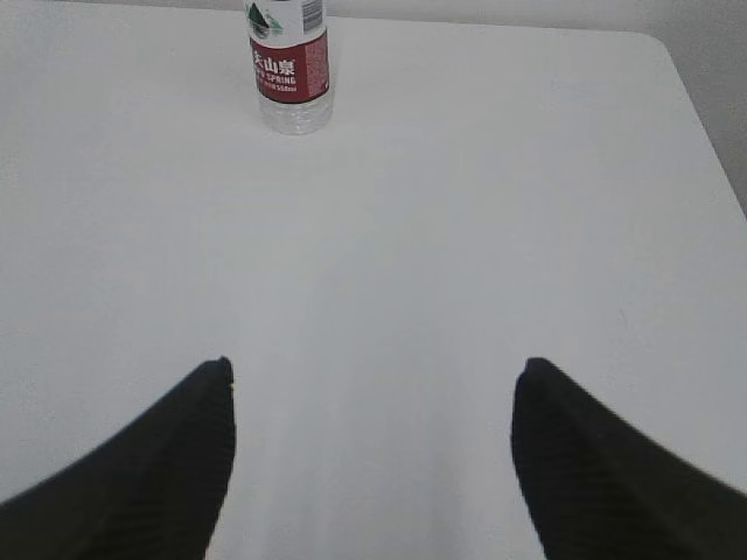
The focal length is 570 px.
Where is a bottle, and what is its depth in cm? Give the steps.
Location: (286, 28)
Edges: (255, 68), (327, 62)
Size in pixels = √((327 − 255)² + (68 − 62)²) = 72 px
True size ≈ 5.7 cm
Distance from the camera = focal length × true size / size in pixels = 570 × 5.7 / 72 = 45.1 cm
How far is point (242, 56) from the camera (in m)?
0.565
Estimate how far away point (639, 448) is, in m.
0.082
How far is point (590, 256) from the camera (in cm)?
42.1
